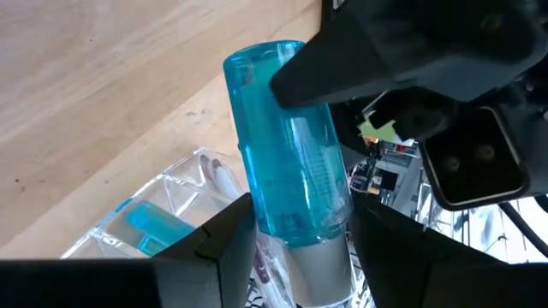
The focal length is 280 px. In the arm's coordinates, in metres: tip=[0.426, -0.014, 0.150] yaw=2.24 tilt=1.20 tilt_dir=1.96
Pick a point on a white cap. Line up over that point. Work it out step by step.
White cap: at (322, 277)
Going straight down, the gripper lands at: (54, 131)
Error right in the picture: about -0.024 m (measured parallel to the ground, though from here the point appears right of the landing spot)
Error up in the picture: about -0.006 m
Picture right, in the arm's axes = (cos(yaw), sin(yaw)) = (cos(2.24), sin(2.24)) = (-0.620, 0.784)
Picture up, in the arm's axes = (-sin(yaw), cos(yaw)) = (-0.784, -0.620)
Move = error right * picture right + error up * picture up = -0.024 * (-0.620, 0.784) + (-0.006) * (-0.784, -0.620) = (0.020, -0.015) m
Target = tip + move = (0.426, -0.014) + (0.020, -0.015) = (0.446, -0.029) m
Length of the move = sqrt(0.020^2 + (-0.015)^2) = 0.025 m
Lined up before moving (within 0.02 m)? 0.025 >= 0.02, so no
